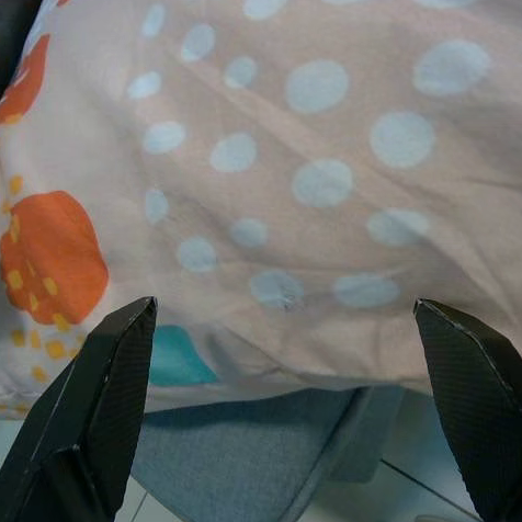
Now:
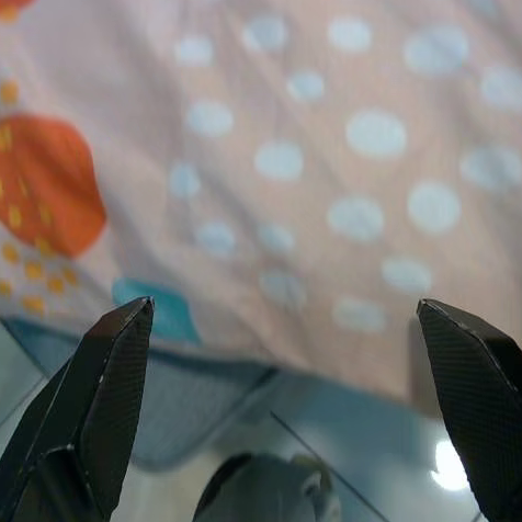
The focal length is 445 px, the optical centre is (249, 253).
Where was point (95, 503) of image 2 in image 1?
on the gripper
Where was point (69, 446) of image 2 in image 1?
on the gripper
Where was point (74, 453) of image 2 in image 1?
on the gripper
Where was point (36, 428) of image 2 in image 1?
on the gripper
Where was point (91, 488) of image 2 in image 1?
on the gripper
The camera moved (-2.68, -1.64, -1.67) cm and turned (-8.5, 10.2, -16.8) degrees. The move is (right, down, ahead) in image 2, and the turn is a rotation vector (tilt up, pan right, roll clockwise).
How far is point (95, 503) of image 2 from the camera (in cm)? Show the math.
In image 1: it moves with the camera, so can't triangulate
Depth by eye ~ 7.3 cm
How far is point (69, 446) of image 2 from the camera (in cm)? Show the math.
In image 1: it moves with the camera, so can't triangulate
Depth by eye ~ 6.7 cm
